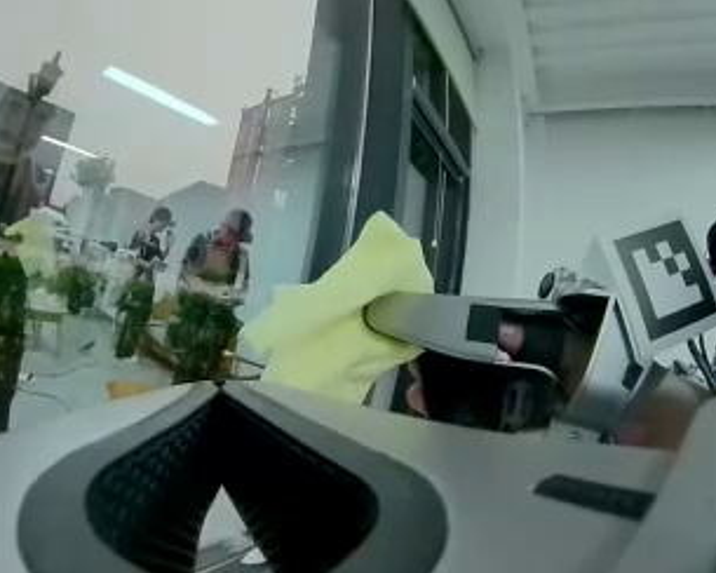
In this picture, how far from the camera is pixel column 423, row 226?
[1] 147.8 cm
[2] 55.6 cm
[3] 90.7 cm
[1]
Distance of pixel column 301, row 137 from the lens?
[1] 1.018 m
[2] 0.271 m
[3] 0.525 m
[1]
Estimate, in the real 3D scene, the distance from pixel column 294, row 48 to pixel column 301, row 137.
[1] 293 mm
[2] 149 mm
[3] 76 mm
[1]
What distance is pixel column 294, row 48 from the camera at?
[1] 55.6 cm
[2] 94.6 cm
[2]
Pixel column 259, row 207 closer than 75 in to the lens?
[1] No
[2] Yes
[2]
